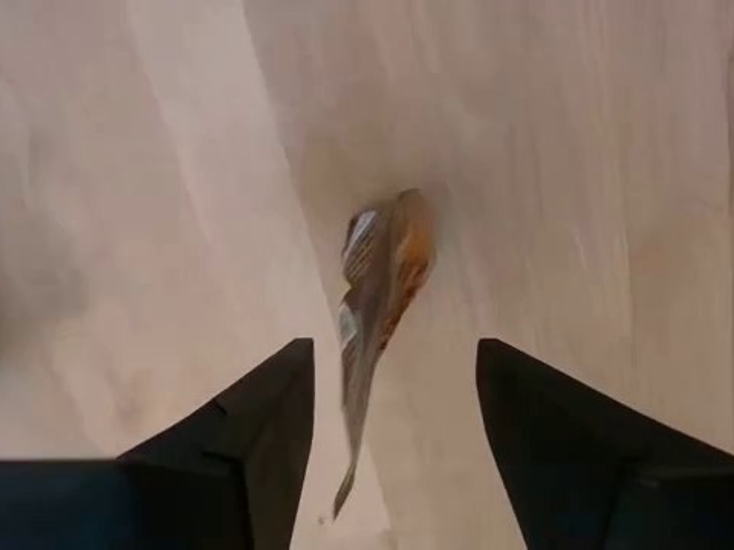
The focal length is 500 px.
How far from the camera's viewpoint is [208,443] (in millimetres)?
60

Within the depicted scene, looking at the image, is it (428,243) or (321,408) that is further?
(321,408)

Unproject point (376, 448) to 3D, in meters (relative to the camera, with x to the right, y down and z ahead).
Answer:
(0.005, 0.091, 0.257)

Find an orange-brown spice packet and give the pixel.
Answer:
[376, 291]

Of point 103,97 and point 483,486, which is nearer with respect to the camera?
point 103,97

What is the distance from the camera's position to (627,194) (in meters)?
0.223

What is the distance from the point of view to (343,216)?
22.1 cm

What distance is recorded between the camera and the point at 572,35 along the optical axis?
203 millimetres

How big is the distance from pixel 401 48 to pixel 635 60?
0.097 meters

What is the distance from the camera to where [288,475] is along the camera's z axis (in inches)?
3.07

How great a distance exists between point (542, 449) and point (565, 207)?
0.552 ft

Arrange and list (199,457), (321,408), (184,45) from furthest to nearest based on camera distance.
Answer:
(321,408) > (184,45) > (199,457)

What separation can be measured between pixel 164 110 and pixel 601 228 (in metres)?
0.198

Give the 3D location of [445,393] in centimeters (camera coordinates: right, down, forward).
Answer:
(3.9, 6.0, 24.9)

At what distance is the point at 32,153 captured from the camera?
8.20 inches

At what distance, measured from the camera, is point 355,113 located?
20.9 centimetres

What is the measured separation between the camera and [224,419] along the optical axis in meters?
0.067

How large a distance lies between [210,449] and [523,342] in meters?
0.207
